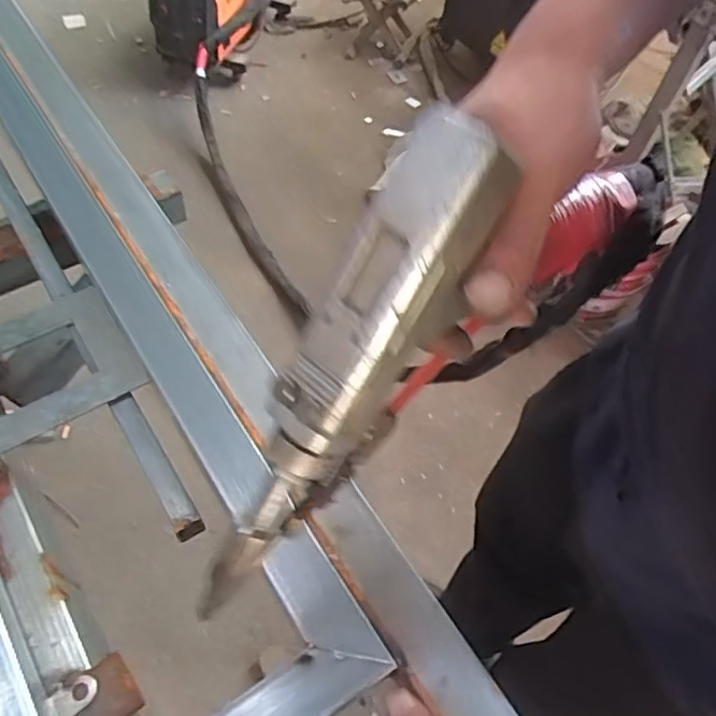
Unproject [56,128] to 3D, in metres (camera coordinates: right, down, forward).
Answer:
(-0.311, -0.237, 0.640)

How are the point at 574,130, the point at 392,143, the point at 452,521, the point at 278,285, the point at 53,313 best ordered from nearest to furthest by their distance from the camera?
1. the point at 574,130
2. the point at 53,313
3. the point at 452,521
4. the point at 278,285
5. the point at 392,143

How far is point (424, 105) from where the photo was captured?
224.8 centimetres

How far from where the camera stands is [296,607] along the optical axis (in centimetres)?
39.4

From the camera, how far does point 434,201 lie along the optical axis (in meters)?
0.218

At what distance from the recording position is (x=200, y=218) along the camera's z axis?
1.588 metres

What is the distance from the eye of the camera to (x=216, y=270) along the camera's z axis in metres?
1.560

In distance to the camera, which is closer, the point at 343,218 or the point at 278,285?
the point at 278,285

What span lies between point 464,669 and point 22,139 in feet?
2.105

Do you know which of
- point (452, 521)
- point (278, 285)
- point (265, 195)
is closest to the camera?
point (452, 521)

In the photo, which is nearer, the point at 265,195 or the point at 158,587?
the point at 158,587

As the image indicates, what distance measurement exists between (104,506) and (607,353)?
108.2cm

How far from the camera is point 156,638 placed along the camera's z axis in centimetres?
118.2

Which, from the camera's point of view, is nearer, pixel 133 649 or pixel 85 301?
pixel 85 301

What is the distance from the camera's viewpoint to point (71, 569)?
1192 millimetres

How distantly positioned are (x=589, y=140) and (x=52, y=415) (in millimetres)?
423

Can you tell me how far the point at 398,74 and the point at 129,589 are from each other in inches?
75.07

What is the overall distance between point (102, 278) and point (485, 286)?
16.32 inches

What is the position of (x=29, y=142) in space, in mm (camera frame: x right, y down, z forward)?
(-336, -221, 635)

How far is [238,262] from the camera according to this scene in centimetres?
160.3

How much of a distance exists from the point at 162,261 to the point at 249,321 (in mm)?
1006

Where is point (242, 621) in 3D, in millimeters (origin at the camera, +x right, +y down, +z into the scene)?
(-230, 526, 1236)

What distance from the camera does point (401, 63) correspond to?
7.469ft
